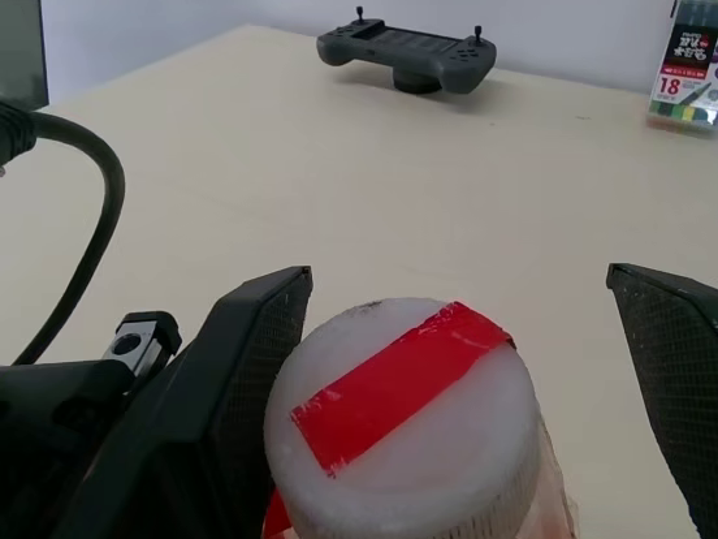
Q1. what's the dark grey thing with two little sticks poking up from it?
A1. a handheld game-style controller

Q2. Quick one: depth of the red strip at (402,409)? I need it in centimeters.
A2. 7.0 cm

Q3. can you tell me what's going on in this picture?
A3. a gripper's black jaws are on either side of a white-capped container with red tape on it, above a pale table with a dark handheld controller and a pack of markers near the back.

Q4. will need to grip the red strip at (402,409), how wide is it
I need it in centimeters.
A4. 1.0 cm

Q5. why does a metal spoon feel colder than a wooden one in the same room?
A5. metal conducts heat away from your hand faster than wood does.

